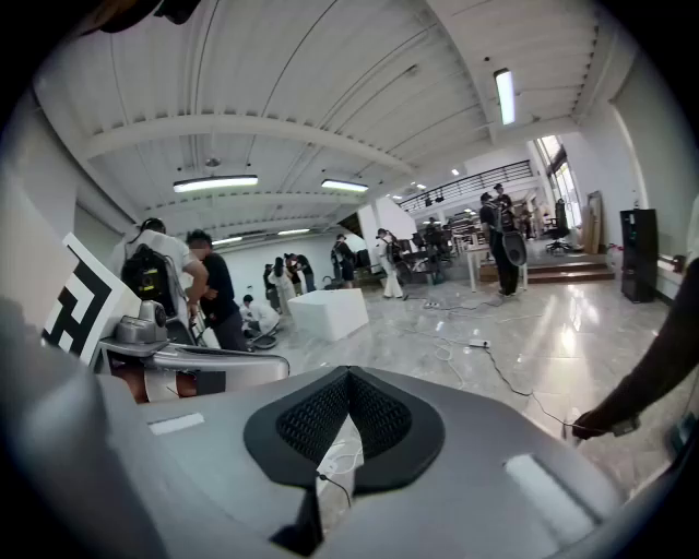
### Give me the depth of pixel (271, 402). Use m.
Estimated at 0.058 m.

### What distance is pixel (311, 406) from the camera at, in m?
Pixel (311, 406) sits about 0.068 m away.

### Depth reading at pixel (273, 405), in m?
The camera is 0.057 m from pixel (273, 405).

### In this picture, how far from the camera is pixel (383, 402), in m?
0.071 m, roughly.

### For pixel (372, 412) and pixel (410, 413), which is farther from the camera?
Pixel (372, 412) lies farther out.

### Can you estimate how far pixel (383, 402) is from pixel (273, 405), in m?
They're about 0.052 m apart.

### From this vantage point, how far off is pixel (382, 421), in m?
Looks like 0.069 m.

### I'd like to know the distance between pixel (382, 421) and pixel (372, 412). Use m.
Looks like 0.009 m.

